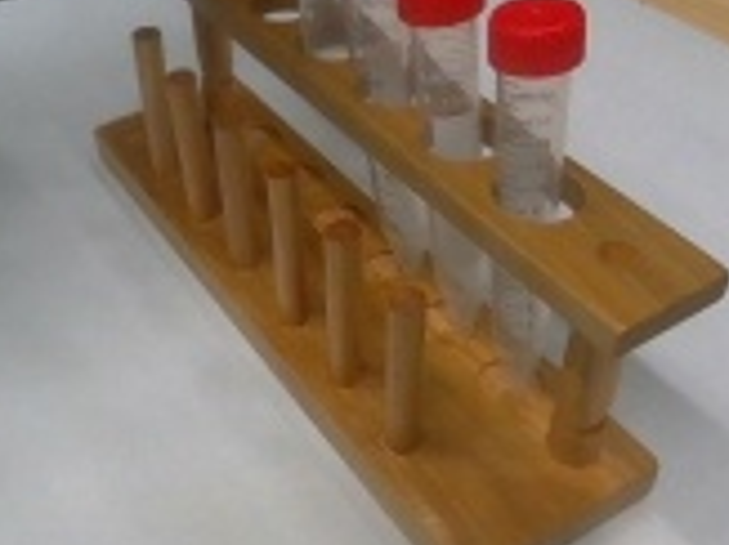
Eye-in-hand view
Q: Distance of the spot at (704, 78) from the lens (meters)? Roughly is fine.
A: about 0.45 meters
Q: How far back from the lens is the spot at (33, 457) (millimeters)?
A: about 287 millimeters
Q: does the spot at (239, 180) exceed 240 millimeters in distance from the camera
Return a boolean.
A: true
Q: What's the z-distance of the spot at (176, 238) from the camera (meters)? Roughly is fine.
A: about 0.35 meters
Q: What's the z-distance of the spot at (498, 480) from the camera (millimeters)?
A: about 267 millimeters
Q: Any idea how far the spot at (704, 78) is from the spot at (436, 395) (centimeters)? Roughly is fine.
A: about 23 centimeters
